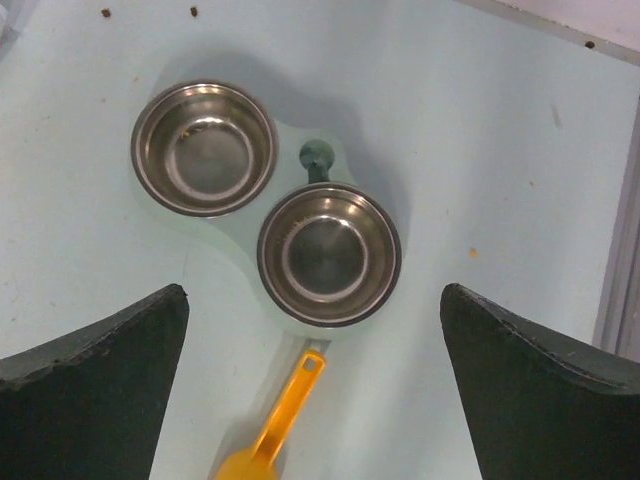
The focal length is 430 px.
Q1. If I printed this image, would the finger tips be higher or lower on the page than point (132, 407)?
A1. In the image, the finger tips appear higher than point (132, 407).

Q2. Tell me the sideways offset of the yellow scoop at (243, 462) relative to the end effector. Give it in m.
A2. Roughly 0.064 m to the left.

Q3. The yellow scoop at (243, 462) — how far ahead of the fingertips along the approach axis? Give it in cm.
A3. 1.2 cm ahead.

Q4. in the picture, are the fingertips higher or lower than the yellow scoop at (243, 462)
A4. The fingertips are higher in the picture.

